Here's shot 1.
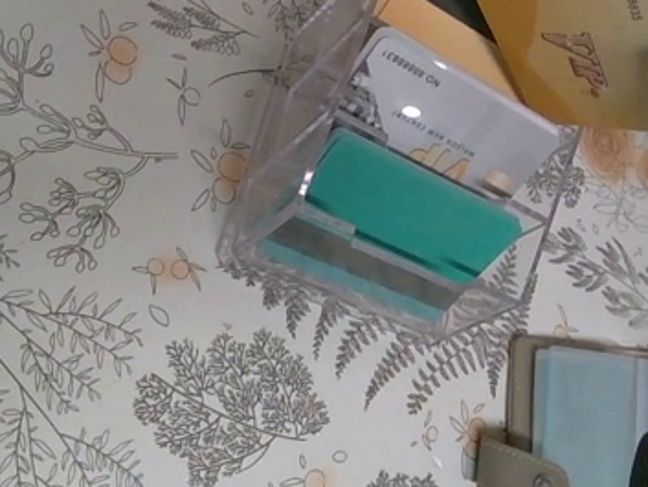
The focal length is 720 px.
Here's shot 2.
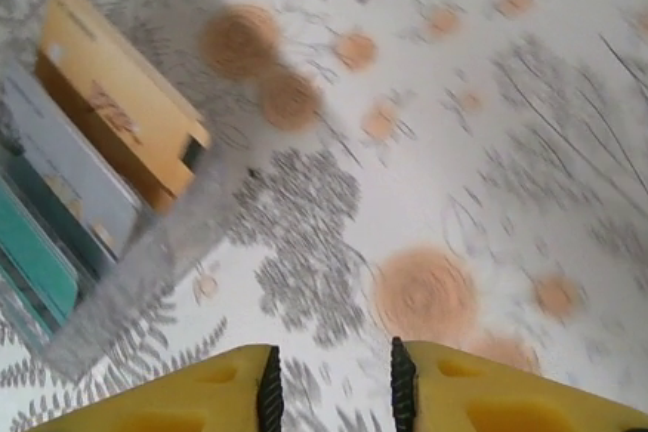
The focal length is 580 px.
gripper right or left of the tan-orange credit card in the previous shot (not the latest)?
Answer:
left
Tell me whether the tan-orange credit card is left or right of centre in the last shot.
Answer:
left
